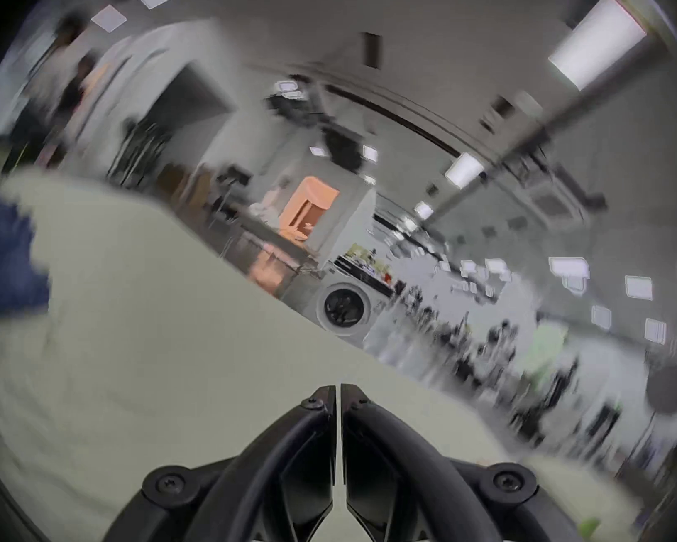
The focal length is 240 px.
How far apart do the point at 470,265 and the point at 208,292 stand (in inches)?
366.52

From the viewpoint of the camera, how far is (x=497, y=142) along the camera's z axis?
169.28 inches

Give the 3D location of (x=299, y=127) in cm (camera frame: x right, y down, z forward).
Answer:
(-115.7, -428.4, 617.7)

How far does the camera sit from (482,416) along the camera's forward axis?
248.6cm

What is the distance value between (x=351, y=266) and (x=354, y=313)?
441 millimetres

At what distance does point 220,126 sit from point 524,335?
9.838m

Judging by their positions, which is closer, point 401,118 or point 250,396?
point 250,396

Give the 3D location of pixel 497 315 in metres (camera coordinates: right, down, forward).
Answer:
(4.568, 1.211, 5.724)

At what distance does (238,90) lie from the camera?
3.995 m

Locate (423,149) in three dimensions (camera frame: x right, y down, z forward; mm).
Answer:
(2745, -4001, 6787)

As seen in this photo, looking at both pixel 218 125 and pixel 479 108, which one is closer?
pixel 479 108

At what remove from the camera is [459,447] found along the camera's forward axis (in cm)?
53.3

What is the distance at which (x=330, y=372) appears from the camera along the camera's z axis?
0.642 m

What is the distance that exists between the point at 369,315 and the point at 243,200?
5.837 m

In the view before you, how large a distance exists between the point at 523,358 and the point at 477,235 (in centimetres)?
542.3

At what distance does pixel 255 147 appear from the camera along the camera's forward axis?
573.7cm

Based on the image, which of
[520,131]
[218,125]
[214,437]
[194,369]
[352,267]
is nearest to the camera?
[214,437]

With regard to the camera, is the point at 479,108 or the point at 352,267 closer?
the point at 352,267

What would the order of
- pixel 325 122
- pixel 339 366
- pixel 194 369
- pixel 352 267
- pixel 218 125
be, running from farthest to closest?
pixel 325 122, pixel 218 125, pixel 352 267, pixel 339 366, pixel 194 369

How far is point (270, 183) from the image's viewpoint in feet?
20.734

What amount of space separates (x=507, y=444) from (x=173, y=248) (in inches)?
143.73

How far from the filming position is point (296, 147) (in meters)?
6.229

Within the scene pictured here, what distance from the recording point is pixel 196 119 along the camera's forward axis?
4.450 m
